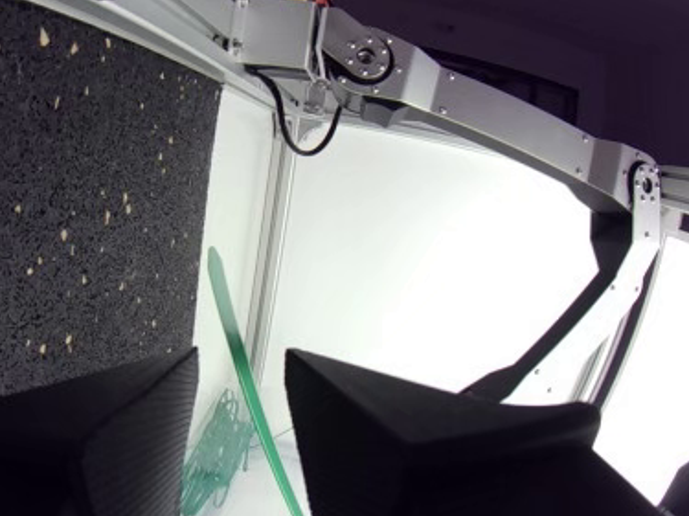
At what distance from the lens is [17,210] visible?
12.6 cm

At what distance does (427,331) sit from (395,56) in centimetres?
60.1

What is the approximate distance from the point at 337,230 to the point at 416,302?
0.204m

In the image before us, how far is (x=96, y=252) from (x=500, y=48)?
121.14 inches

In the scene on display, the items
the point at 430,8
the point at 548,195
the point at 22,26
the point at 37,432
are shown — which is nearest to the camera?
the point at 37,432

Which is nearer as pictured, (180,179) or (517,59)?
(180,179)

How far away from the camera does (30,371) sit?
147mm

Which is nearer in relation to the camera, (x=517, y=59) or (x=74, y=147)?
(x=74, y=147)

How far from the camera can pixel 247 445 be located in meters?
0.531

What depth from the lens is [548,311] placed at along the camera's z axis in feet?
2.582

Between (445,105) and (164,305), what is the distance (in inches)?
10.86

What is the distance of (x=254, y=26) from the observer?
0.278 metres

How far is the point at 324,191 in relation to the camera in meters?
0.748

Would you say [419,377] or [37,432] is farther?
[419,377]

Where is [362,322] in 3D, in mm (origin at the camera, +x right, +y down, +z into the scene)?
(38, 123, 804)

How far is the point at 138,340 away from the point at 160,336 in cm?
4.1

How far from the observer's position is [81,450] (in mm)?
36

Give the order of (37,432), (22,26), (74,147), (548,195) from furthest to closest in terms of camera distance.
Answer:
(548,195) > (74,147) > (22,26) > (37,432)

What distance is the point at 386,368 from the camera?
0.826 m

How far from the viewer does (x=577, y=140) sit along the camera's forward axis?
319 mm

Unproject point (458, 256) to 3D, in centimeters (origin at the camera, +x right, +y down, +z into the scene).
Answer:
(21.6, -0.3, 76.8)

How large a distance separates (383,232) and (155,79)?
1.892 ft

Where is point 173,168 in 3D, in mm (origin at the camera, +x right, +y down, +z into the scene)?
(-120, -65, 275)
